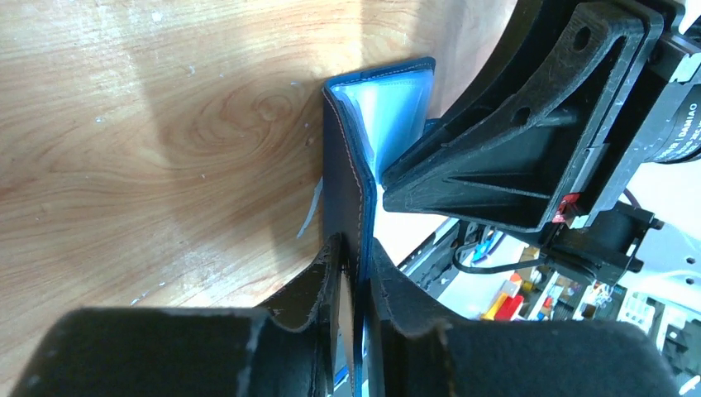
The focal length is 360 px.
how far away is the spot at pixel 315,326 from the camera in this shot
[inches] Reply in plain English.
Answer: The estimated depth of the spot at pixel 315,326 from the camera is 2.5 inches.
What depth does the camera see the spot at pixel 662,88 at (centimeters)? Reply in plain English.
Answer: The spot at pixel 662,88 lies at roughly 11.8 centimeters from the camera.
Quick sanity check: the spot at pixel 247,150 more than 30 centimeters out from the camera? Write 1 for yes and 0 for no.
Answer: 0
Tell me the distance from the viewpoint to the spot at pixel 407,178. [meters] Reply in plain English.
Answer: Looking through the camera, the spot at pixel 407,178 is about 0.179 meters away.
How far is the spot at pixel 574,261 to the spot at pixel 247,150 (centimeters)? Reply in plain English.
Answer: A straight line from the spot at pixel 574,261 to the spot at pixel 247,150 would be 36.1 centimeters long.
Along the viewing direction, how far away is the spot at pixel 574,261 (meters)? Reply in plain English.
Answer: The camera sees the spot at pixel 574,261 at a depth of 0.364 meters.
